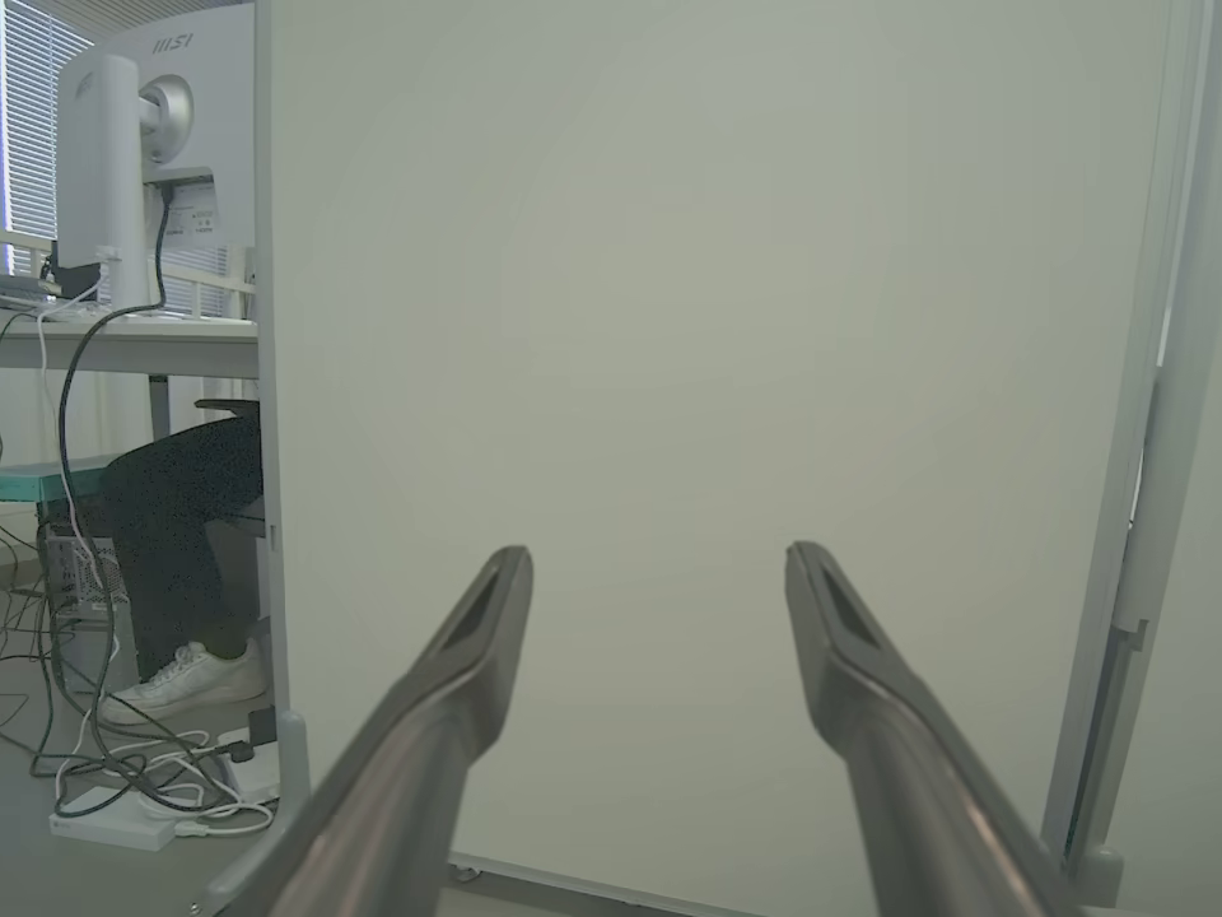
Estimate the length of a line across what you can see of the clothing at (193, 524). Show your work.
Real size: about 50.7 cm
Edges: (175, 434), (222, 658)
Size in pixels = sqrt((222 - 175)^2 + (658 - 434)^2) = 229 px
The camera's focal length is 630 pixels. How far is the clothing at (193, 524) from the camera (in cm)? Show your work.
Depth = focal length * real size / size in pixels = 630 * 50.7 / 229 = 139.5 cm
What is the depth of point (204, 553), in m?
1.38
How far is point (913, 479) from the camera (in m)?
0.66
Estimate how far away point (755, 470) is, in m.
0.69
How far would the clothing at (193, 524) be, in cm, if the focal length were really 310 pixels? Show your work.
Depth = focal length * real size / size in pixels = 310 * 50.7 / 229 = 68.6 cm
